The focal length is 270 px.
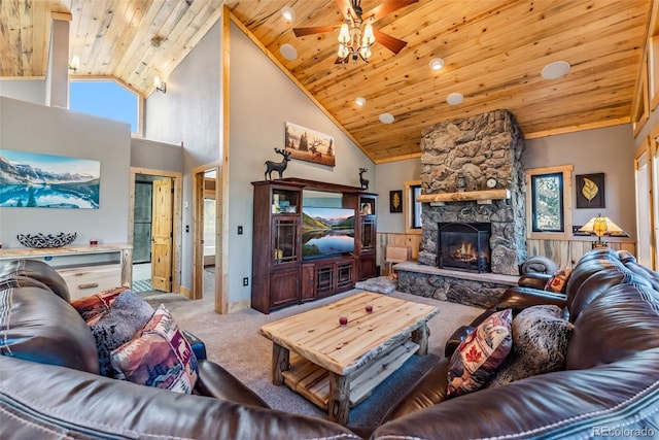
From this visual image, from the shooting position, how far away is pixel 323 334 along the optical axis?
204cm

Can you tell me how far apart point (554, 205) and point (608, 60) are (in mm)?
2101

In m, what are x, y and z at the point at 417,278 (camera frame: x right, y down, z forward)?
(1.56, 1.04, 4.82)

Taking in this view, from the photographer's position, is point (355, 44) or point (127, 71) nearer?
point (355, 44)

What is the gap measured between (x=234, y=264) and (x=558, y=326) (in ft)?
11.9

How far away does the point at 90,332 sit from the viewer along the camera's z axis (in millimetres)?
1098

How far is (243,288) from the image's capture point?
4.02m

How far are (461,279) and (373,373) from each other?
281cm

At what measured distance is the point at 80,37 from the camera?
4355mm

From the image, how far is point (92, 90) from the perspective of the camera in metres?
5.65

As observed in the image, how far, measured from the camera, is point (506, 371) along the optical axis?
1.20m

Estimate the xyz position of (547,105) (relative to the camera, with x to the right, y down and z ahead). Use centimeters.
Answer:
(324, -170, 406)

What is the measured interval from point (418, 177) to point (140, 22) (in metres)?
5.47

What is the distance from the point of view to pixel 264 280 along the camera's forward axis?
3871 mm

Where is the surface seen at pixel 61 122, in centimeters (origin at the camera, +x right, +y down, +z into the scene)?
(-339, -124, 344)

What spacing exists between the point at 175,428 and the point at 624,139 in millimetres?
5895

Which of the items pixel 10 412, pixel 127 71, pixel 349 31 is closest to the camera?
pixel 10 412

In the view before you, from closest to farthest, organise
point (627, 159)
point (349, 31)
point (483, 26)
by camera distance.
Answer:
point (349, 31), point (483, 26), point (627, 159)

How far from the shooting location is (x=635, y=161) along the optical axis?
3.71 m

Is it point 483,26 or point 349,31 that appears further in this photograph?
point 483,26

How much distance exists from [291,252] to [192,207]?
1.93 meters

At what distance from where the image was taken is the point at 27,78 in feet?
16.7
